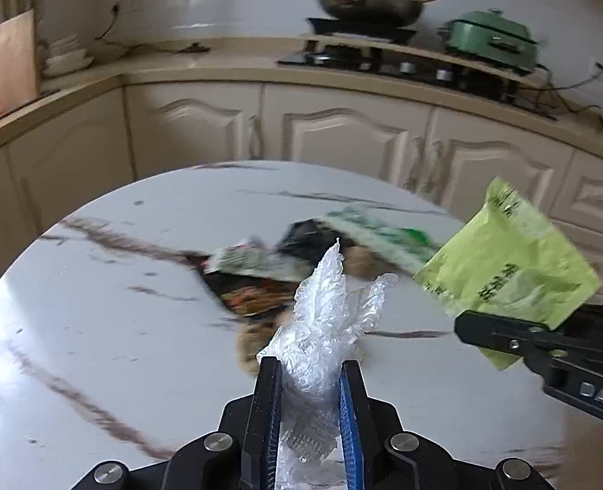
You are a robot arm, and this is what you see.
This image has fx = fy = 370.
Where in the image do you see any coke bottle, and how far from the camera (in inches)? I don't see the coke bottle anywhere in the frame.
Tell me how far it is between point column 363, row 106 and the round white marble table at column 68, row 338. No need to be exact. 31 inches
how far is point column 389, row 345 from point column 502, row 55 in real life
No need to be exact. 34 inches
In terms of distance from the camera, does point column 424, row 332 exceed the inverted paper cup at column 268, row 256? I don't see the inverted paper cup anywhere in the frame.
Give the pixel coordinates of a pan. column 364, row 2
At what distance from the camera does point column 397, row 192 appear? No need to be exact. 20 inches
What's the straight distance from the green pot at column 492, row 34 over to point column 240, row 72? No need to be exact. 25 inches
